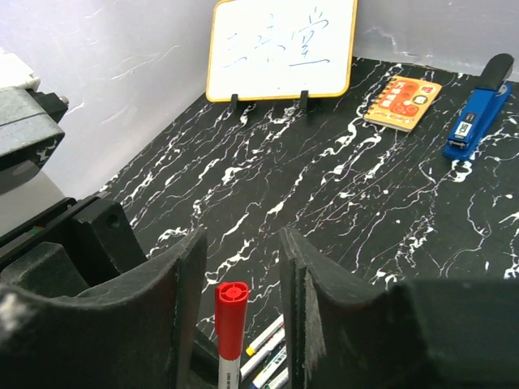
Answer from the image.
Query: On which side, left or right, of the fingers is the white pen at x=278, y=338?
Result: right
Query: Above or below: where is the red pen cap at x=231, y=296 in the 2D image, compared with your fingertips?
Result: below
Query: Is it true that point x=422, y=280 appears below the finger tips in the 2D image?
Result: yes
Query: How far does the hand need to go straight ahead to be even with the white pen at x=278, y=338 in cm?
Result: 2.4 centimetres
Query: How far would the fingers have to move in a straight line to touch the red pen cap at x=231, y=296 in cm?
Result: 3.5 centimetres
